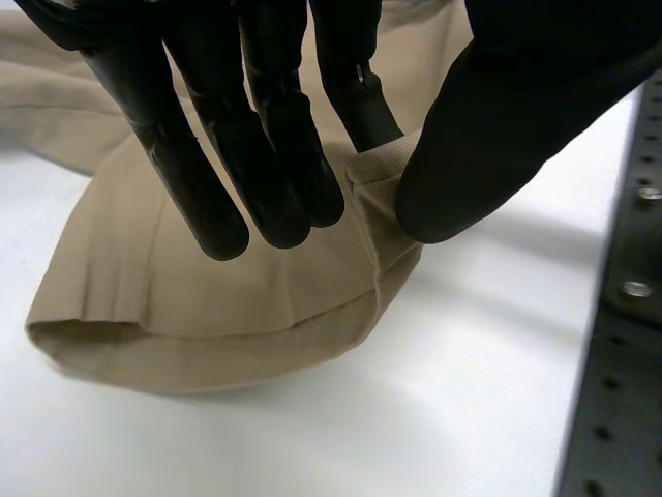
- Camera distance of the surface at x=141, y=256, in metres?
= 0.259
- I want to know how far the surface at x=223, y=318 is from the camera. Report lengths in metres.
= 0.241
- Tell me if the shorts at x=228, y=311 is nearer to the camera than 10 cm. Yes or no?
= no
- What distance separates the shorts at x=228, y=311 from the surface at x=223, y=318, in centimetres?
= 0.5
